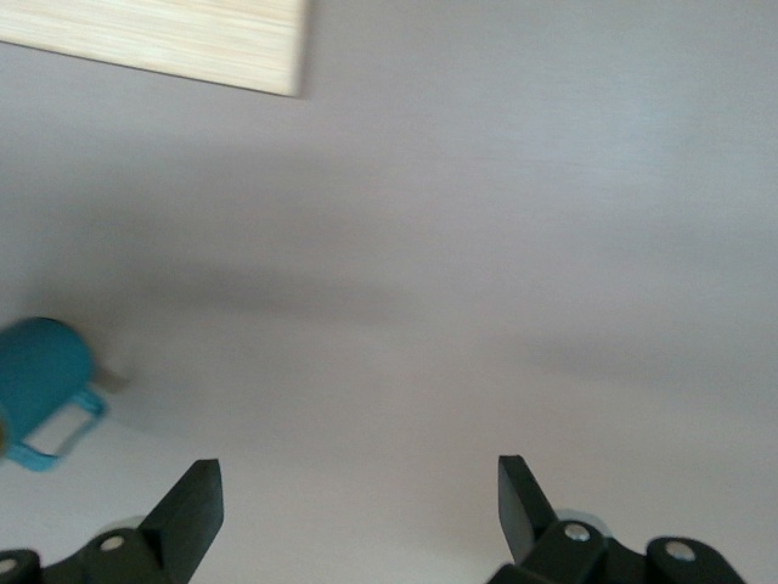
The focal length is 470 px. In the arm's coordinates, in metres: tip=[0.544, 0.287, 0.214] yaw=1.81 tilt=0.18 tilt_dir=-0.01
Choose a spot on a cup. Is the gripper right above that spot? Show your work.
Cup: at (43, 383)
Going straight down, the gripper lands at: (386, 292)
Error right in the picture: about -0.241 m
Error up in the picture: about -0.048 m
Picture right, in the arm's axes = (cos(yaw), sin(yaw)) = (cos(1.81), sin(1.81)) = (-0.237, 0.972)
Picture up, in the arm's axes = (-sin(yaw), cos(yaw)) = (-0.972, -0.237)
Move = error right * picture right + error up * picture up = -0.241 * (-0.237, 0.972) + (-0.048) * (-0.972, -0.237) = (0.104, -0.223) m
Target = tip + move = (0.544, 0.287) + (0.104, -0.223) = (0.648, 0.064) m
Distance to move = sqrt(0.104^2 + (-0.223)^2) = 0.246 m
Lined up (within 0.02 m)? 0.246 >= 0.02, so no
